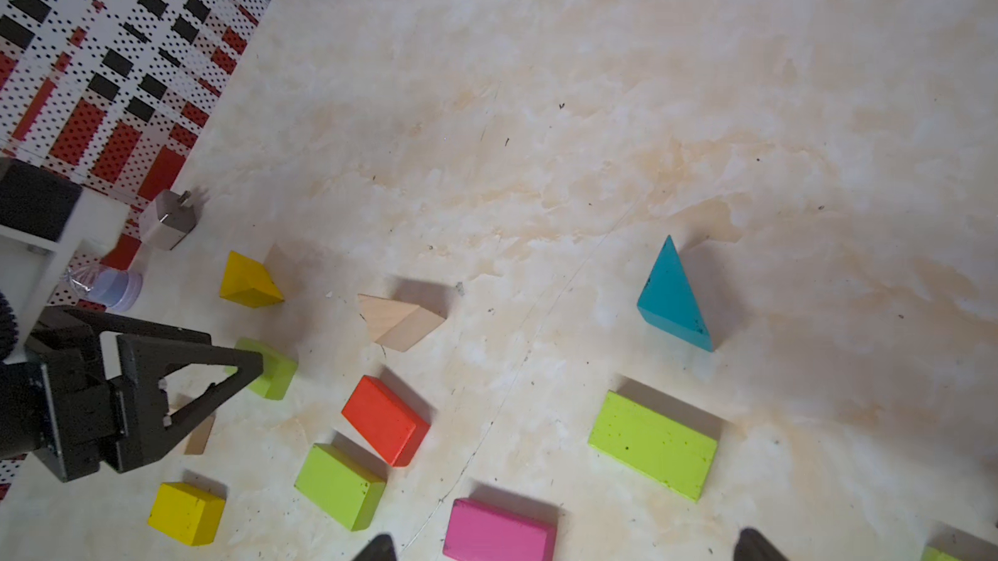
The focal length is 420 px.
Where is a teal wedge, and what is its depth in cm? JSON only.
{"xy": [673, 299], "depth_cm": 21.3}
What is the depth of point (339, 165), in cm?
39.0
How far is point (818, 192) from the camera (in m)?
0.23
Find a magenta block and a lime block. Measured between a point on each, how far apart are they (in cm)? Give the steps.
Magenta block: at (500, 544), depth ≈ 22.6 cm
Lime block: at (654, 441), depth ≈ 21.2 cm
Gap in the image plane ≈ 9.6 cm
Depth gap = 22.6 - 21.2 = 1.4 cm
Total distance = √(gap in the image plane² + depth gap²) = √(9.6² + 1.4²) = 9.7 cm
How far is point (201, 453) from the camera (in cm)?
34.9
